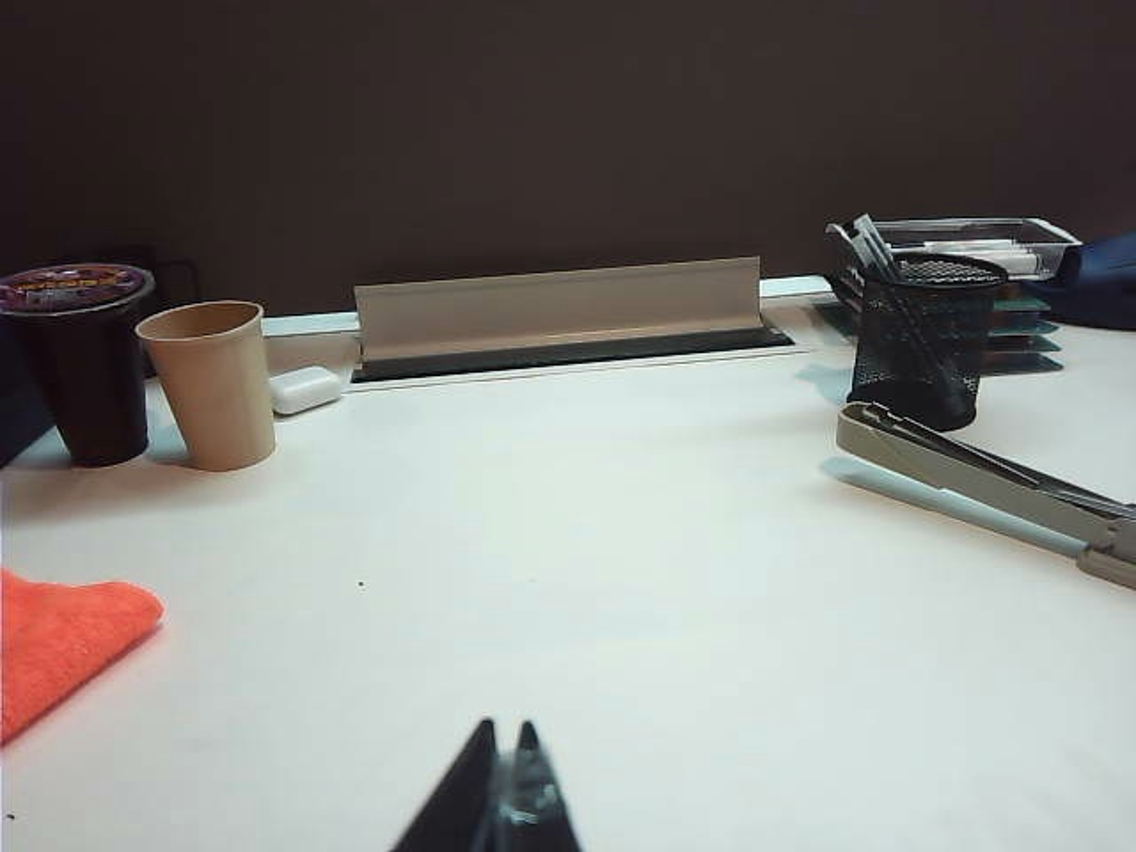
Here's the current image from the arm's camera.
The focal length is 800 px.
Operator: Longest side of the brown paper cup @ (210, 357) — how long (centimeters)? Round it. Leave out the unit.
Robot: 11
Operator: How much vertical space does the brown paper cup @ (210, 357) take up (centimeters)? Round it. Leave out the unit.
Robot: 9
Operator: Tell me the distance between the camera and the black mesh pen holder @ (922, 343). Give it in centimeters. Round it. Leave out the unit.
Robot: 52
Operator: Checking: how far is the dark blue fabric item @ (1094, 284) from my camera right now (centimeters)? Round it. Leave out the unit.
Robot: 69
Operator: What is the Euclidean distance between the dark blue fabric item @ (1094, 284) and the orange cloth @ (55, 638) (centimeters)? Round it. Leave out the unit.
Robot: 77
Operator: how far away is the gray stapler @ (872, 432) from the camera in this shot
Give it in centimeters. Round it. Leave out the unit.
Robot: 45
